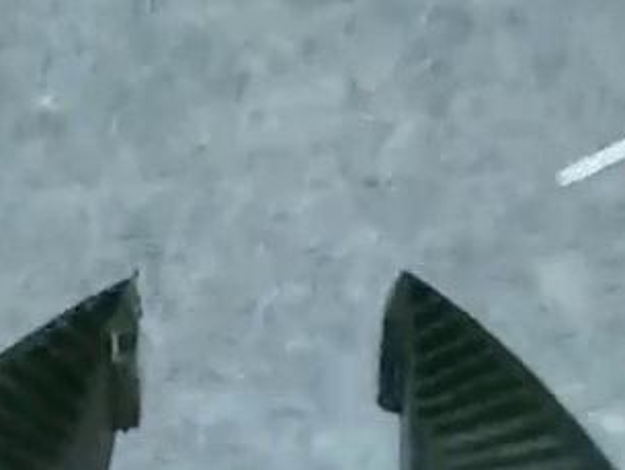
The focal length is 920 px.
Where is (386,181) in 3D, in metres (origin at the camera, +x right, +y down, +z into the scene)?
(0.015, -0.011, 0.198)

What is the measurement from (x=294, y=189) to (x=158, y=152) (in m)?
0.031

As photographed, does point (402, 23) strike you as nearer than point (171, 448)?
Yes

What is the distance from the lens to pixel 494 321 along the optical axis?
20.4 cm

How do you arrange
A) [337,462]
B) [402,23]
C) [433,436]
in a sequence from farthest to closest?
[337,462] → [402,23] → [433,436]

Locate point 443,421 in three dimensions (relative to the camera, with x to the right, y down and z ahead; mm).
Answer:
(14, 20, 106)

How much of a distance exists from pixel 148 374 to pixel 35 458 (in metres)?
0.117

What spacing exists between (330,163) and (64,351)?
9.4 cm

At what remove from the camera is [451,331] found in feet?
0.410

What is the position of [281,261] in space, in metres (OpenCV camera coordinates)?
(-0.007, 0.006, 0.204)

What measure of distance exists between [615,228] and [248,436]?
0.297 feet

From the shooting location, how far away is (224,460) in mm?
217

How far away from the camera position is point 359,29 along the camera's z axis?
0.625 ft

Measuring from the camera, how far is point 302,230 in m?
0.202

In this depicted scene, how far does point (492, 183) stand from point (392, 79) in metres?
0.030

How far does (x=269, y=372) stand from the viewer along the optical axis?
21.1cm

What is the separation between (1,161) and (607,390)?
0.139 meters

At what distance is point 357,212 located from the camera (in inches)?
7.88

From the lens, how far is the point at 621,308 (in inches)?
7.95

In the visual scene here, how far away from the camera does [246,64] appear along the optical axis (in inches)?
7.62

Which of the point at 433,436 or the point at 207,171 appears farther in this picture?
the point at 207,171

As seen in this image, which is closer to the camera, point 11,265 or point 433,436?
point 433,436

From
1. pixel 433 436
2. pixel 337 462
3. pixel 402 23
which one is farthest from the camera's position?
pixel 337 462
